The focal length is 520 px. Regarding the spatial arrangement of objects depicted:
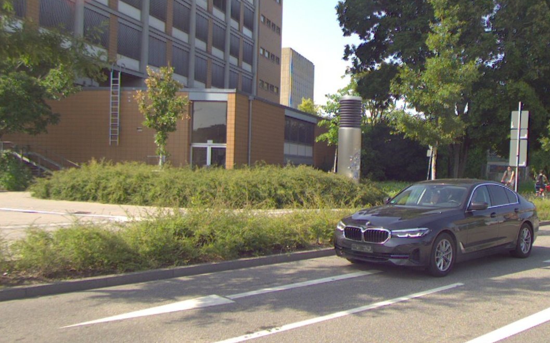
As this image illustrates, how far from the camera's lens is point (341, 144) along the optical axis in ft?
68.6

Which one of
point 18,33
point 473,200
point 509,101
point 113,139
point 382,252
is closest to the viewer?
point 18,33

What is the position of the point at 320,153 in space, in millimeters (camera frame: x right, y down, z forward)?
(3369, -1266, 37665)

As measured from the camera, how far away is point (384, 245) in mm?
7747

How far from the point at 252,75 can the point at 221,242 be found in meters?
50.0

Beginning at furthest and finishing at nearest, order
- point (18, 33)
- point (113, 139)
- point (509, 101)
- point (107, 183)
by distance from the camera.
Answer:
point (509, 101) > point (113, 139) > point (107, 183) > point (18, 33)

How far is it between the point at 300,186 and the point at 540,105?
63.0 ft

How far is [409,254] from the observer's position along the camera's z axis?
24.8 feet

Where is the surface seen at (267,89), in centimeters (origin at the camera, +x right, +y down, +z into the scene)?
(-88, -935, 6113)

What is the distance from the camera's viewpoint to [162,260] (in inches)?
321

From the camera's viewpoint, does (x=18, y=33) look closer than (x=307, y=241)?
Yes

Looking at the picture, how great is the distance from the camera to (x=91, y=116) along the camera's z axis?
2778 cm

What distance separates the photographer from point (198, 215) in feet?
30.6

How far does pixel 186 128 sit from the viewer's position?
2643 cm

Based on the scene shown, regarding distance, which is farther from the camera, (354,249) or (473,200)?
(473,200)

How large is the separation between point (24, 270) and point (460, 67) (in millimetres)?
11087

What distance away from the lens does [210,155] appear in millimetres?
29070

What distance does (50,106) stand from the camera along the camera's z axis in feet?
93.3

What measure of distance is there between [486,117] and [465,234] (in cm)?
2604

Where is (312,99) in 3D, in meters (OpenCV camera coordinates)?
(5.36, -9.68, 72.32)

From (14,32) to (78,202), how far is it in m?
12.4

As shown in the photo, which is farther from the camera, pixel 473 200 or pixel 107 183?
pixel 107 183

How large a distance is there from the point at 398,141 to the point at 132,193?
30.9 m
